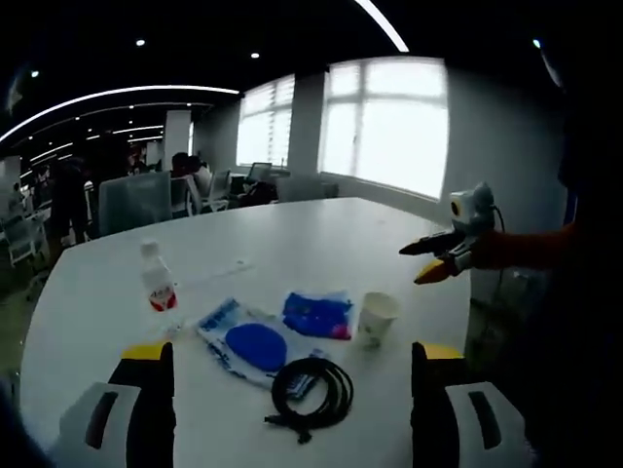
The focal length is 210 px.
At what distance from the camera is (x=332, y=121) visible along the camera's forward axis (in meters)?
2.648

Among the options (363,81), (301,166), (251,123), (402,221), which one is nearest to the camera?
(402,221)

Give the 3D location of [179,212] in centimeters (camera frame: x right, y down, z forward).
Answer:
(-128.5, -37.8, 188.1)

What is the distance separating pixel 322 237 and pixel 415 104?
7.262ft

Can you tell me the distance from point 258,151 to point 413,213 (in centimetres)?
331.7

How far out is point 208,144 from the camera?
5.411 meters

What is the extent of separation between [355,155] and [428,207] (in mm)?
1213

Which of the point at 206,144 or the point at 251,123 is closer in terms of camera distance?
the point at 251,123

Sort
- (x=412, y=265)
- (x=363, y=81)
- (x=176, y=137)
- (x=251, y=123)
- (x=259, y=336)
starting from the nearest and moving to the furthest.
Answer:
(x=259, y=336) < (x=412, y=265) < (x=363, y=81) < (x=251, y=123) < (x=176, y=137)

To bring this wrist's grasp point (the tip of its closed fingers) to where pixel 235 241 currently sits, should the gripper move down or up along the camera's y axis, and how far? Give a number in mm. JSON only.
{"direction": "up", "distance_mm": 74}

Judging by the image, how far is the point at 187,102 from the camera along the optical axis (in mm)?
3832

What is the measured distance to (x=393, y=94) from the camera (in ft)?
5.978

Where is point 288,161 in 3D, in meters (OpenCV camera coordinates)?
(-0.230, -1.509, 3.382)

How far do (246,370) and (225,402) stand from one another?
2.55 inches

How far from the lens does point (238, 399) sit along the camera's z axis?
21.9 centimetres

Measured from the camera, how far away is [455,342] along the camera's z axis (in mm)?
312

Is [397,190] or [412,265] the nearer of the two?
[412,265]

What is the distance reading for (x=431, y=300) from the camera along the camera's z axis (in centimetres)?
45.4

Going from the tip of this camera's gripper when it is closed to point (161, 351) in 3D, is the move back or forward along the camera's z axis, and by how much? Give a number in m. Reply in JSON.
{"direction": "back", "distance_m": 0.051}

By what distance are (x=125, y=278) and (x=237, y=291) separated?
351mm

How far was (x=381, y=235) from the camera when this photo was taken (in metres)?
0.896

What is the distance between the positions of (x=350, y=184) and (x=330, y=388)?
2.754 meters

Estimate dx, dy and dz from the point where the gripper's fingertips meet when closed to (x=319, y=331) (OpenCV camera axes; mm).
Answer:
(35, 100, 226)

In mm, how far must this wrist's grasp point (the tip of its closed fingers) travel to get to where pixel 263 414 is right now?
191

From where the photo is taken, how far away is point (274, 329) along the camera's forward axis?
1.131 feet

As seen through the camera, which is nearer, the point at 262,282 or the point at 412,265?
the point at 262,282

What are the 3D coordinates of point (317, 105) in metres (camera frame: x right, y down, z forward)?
(0.250, -2.205, 2.652)
